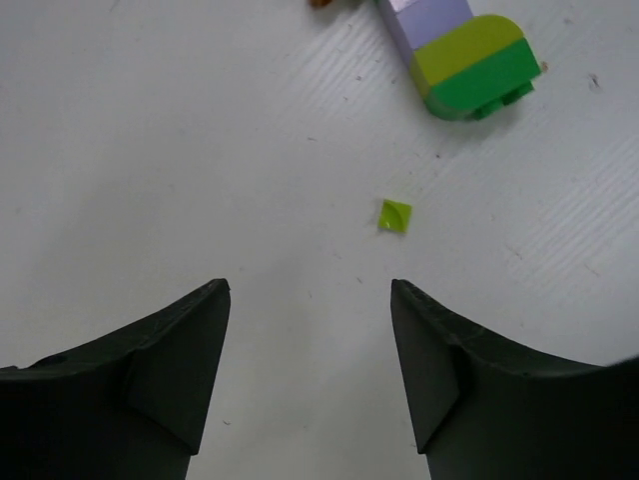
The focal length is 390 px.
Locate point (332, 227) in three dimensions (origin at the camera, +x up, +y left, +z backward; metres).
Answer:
(0.011, -0.006, -0.234)

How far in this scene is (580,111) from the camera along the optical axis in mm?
207

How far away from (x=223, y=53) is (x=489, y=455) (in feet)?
0.786

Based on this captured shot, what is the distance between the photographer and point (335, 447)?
251 mm

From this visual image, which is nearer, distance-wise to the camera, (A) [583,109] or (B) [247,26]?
(A) [583,109]

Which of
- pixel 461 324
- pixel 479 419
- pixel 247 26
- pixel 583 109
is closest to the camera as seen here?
pixel 479 419

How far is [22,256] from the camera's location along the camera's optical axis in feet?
0.882

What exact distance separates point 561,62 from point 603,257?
10.8 centimetres

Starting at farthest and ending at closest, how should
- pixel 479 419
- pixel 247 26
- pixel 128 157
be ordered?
1. pixel 128 157
2. pixel 247 26
3. pixel 479 419

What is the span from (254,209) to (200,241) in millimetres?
41

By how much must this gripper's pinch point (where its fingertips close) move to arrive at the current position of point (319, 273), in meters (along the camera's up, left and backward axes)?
(-0.001, -0.004, -0.089)

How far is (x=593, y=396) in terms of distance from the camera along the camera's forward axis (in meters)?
0.042

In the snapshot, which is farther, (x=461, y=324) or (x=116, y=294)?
(x=116, y=294)

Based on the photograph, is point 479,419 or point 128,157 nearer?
point 479,419

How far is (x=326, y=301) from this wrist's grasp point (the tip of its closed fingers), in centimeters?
9.3

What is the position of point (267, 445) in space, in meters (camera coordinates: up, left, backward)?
(-0.133, 0.037, -0.258)

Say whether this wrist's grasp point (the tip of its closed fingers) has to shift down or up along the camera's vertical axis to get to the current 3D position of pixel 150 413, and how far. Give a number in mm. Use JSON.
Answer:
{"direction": "down", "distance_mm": 21}

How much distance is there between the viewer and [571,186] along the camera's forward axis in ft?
0.695

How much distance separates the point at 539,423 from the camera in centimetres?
5.3

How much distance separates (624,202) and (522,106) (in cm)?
7.6

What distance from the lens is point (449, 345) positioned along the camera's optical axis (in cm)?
8.2

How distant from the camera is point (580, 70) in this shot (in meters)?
0.205

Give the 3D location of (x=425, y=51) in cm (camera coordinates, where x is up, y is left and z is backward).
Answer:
(9.3, -4.9, -18.6)

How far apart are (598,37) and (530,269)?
12.6cm

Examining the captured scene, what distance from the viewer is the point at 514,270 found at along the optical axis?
22.1 cm

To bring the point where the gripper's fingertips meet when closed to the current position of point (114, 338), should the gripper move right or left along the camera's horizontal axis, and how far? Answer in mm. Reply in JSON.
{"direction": "left", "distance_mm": 43}

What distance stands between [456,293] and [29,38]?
31.2 centimetres
